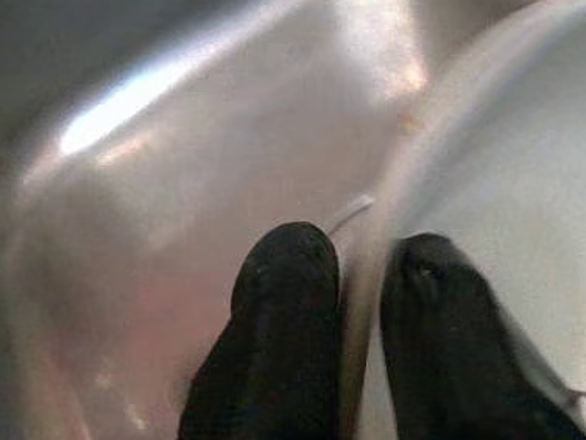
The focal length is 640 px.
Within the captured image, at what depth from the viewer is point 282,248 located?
3.46 inches

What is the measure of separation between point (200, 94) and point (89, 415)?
0.164m

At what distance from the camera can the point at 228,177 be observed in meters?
0.301

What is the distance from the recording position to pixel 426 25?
1.049 feet

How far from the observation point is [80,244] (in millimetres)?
295

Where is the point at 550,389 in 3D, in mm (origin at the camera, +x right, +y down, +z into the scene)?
(27, 18, 65)

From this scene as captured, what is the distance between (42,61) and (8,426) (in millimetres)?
161

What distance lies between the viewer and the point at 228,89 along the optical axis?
325mm

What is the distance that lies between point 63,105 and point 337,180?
0.139m

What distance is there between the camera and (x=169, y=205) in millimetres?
299

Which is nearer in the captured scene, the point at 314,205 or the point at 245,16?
the point at 314,205

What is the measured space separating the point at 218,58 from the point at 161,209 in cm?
8.9

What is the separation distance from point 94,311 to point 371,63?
17.8cm

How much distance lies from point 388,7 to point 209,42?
0.096 m

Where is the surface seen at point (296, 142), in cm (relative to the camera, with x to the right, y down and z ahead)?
(0.2, -3.7, 30.4)

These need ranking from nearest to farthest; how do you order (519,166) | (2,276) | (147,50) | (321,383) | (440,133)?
(321,383), (440,133), (519,166), (2,276), (147,50)

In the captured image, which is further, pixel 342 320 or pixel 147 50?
pixel 147 50

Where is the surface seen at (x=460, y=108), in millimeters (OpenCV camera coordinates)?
(26, -18, 99)

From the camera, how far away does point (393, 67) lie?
0.313 m

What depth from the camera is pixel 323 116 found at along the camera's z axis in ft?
1.012

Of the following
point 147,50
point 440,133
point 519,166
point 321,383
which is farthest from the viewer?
point 147,50

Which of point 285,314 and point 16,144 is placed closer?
point 285,314

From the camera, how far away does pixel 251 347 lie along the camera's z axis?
0.230ft
